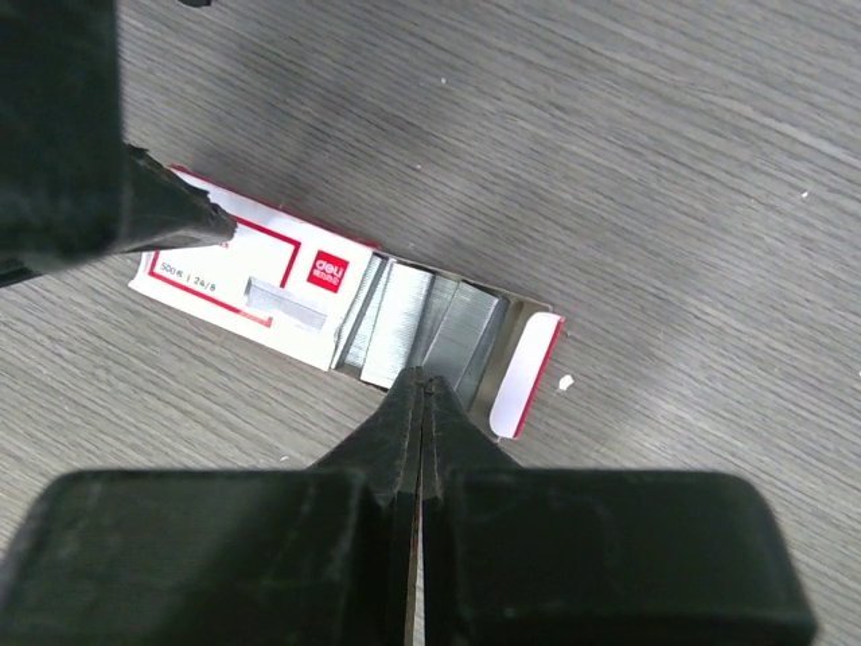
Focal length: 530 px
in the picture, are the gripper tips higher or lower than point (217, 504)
The gripper tips are higher in the picture.

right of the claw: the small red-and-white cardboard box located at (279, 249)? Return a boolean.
false

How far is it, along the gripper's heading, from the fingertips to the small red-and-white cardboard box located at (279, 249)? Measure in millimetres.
Roughly 31mm ahead of the tips.

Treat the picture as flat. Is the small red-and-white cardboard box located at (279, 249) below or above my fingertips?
In the picture, the small red-and-white cardboard box located at (279, 249) is above the fingertips.

